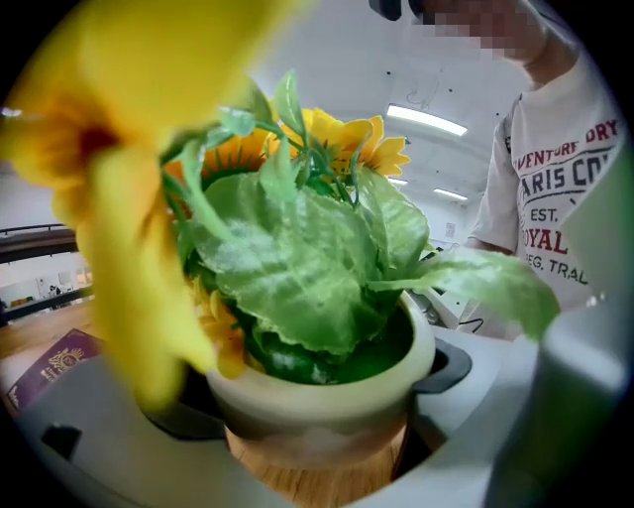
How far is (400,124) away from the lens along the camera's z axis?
7.144 feet

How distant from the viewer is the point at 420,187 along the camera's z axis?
140.30 inches

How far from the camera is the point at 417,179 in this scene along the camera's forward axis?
11.092 ft

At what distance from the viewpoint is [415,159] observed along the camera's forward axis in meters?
2.807

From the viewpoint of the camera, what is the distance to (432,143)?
2244 mm
